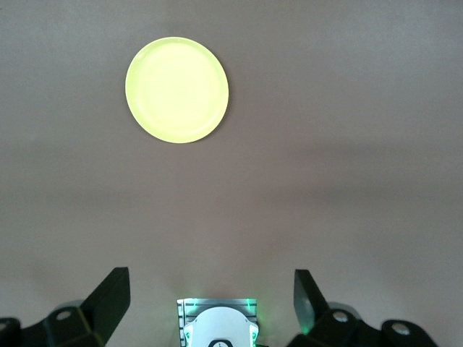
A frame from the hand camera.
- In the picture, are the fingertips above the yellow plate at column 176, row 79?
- No.
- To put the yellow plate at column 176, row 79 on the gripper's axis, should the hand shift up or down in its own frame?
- It's up.
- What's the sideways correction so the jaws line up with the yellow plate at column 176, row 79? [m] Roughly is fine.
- 0.09 m to the left, approximately.
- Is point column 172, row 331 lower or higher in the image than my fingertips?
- Point column 172, row 331 is lower in the image.
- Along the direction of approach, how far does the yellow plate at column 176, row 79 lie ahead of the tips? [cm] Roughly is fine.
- Estimated 37 cm.
